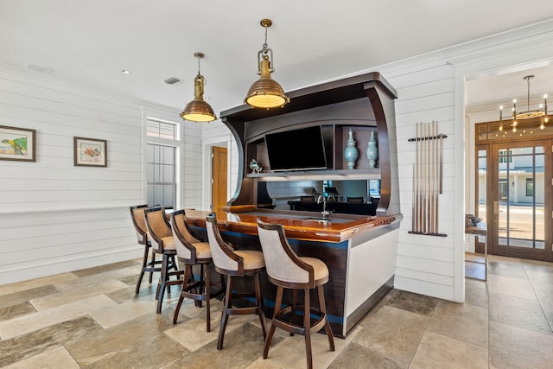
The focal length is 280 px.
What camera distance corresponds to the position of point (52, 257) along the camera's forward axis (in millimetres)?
4246

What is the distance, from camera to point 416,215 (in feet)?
11.4

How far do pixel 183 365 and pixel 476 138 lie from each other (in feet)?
20.2

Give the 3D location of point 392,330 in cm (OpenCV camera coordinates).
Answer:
(105, 132, 255)

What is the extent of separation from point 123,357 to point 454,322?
294cm

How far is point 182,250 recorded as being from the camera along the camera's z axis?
269 centimetres

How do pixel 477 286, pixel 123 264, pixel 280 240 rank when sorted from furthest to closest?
pixel 123 264
pixel 477 286
pixel 280 240

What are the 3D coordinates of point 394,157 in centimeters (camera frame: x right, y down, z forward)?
(144, -33, 346)

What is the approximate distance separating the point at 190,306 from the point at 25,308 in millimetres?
1773

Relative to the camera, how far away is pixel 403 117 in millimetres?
3590

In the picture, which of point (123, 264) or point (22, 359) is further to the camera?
point (123, 264)

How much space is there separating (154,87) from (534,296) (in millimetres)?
5928

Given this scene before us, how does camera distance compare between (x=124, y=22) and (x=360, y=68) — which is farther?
(x=360, y=68)

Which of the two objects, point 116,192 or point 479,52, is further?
point 116,192

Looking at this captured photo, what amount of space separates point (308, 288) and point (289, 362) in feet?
1.98

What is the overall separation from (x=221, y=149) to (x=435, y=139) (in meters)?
4.63

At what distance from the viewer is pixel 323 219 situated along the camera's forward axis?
3395mm

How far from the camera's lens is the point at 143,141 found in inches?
208

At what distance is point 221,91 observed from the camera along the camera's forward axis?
185 inches

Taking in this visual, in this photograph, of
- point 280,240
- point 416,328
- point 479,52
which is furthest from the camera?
point 479,52

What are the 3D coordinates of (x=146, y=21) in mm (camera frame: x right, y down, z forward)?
(-1252, -1573, 2721)

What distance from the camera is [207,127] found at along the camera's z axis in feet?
20.4

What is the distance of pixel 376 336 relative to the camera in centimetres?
245
